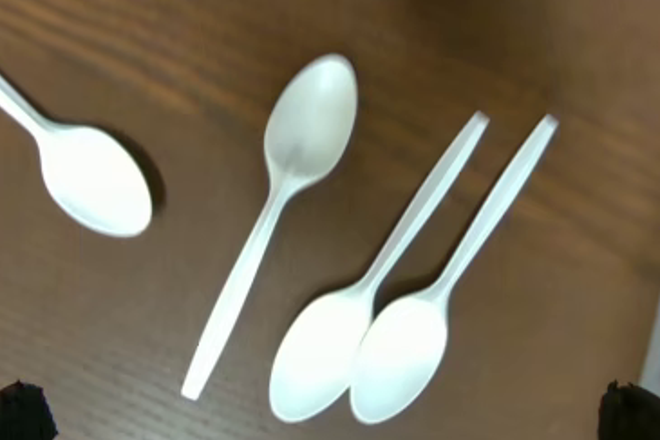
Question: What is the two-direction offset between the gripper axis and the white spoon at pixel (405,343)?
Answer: 40 mm to the right; 98 mm down.

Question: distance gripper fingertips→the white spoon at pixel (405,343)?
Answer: ~176 mm.

